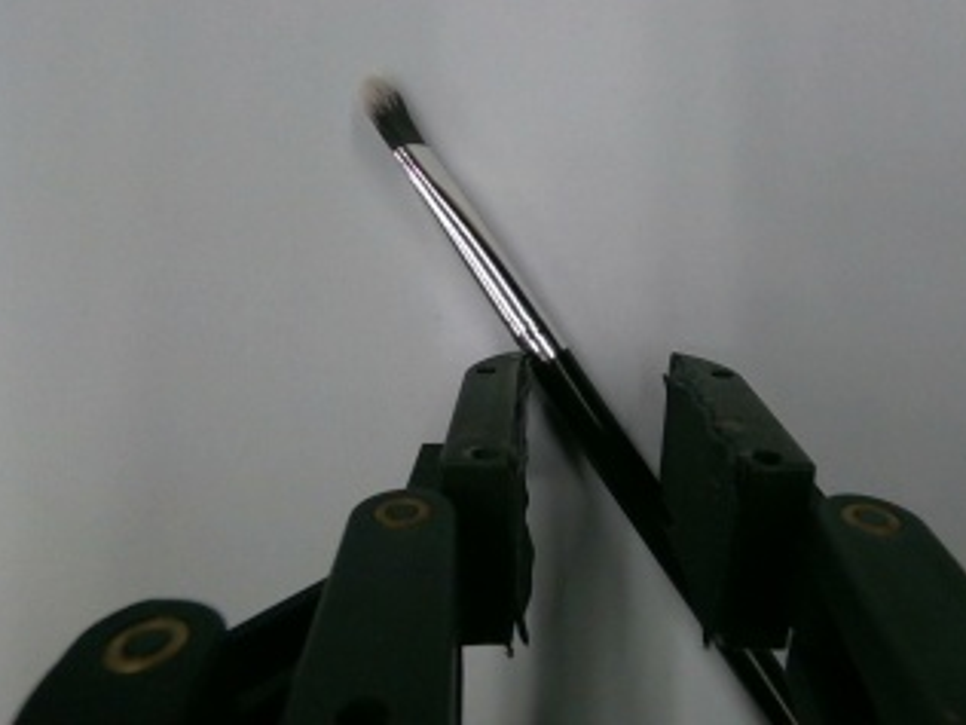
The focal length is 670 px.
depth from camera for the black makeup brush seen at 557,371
about 10.8 cm
